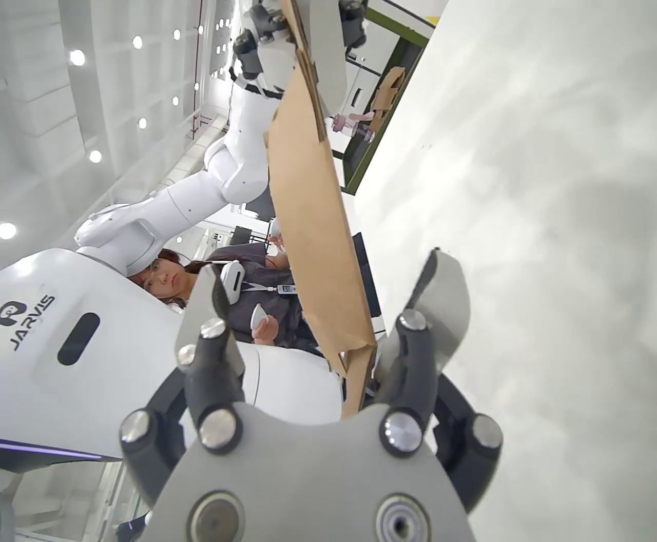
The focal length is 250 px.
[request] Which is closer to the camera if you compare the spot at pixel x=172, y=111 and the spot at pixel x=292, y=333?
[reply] the spot at pixel x=292, y=333
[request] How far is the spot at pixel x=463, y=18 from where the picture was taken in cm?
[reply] about 35.8 centimetres
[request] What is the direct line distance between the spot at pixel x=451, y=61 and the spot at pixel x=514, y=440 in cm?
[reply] about 52.4 centimetres
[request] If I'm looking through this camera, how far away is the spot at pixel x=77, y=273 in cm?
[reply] about 33.3 centimetres
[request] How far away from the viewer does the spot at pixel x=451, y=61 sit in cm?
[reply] about 37.8 centimetres
